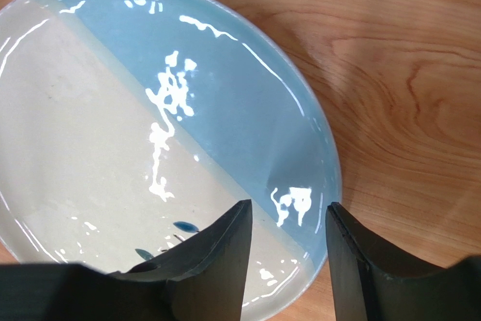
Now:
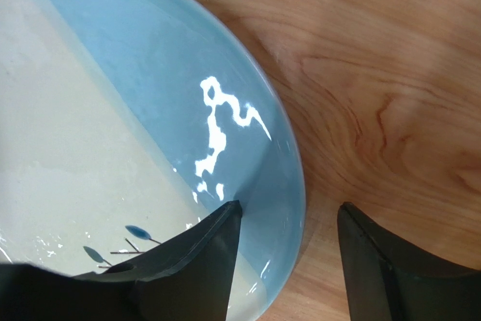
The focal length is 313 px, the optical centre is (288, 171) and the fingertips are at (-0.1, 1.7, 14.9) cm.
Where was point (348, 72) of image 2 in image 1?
[375, 47]
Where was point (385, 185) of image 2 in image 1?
[422, 150]
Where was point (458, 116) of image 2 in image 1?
out of view
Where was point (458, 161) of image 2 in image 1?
out of view
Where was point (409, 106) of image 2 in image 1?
[438, 71]
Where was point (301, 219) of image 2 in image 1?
[337, 194]
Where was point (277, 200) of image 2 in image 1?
[314, 178]
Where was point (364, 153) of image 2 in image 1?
[399, 121]
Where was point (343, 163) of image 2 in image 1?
[380, 133]
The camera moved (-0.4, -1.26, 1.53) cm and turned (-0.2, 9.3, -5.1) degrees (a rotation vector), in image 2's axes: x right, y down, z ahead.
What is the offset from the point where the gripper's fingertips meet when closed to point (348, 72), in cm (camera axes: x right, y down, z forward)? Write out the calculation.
Match in image 1: (375, 47)
Lens distortion: small
Without the rotation = (375, 47) rotated by (0.2, -9.3, 5.1) degrees = (333, 56)
Parallax in y = 56 - 72 = -16 px
Pixels from centre = 56 - 171 = -115 px
Depth = (focal length * move down - pixels from centre * move ahead) / parallax = (313 * (-1.26) - (-115) * 1.53) / (-16) = (-394.38 - (-175.95)) / (-16) = -218.43 / (-16) = 13.7 cm
Right of the camera = (x - centre x) * depth / focal length = (348 - 288) * 13.7 / 313 = 2.6 cm
Down from the camera = (y - centre y) * depth / focal length = (72 - 171) * 13.7 / 313 = -4.3 cm
From the fingertips = (right, down, depth) - fingertips = (2.6, -4.3, 13.7) - (-0.1, 1.7, 14.9) = (2.7, -6.0, -1.2) cm
Is that point where the fingertips would close? no
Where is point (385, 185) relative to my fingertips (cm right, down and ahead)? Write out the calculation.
Match in image 1: (422, 150)
Lens distortion: small
Without the rotation = (422, 150) rotated by (0.2, -9.3, 5.1) degrees = (367, 159)
Parallax in y = 159 - 185 = -26 px
Pixels from centre = 159 - 171 = -12 px
Depth = (focal length * move down - pixels from centre * move ahead) / parallax = (313 * (-1.26) - (-12) * 1.53) / (-26) = (-394.38 - (-18.36)) / (-26) = -376.02 / (-26) = 14.5 cm
Right of the camera = (x - centre x) * depth / focal length = (385 - 288) * 14.5 / 313 = 4.5 cm
Down from the camera = (y - centre y) * depth / focal length = (185 - 171) * 14.5 / 313 = 0.6 cm
From the fingertips = (right, down, depth) - fingertips = (4.5, 0.6, 14.5) - (-0.1, 1.7, 14.9) = (4.6, -1.1, -0.4) cm
Is that point where the fingertips would close? maybe
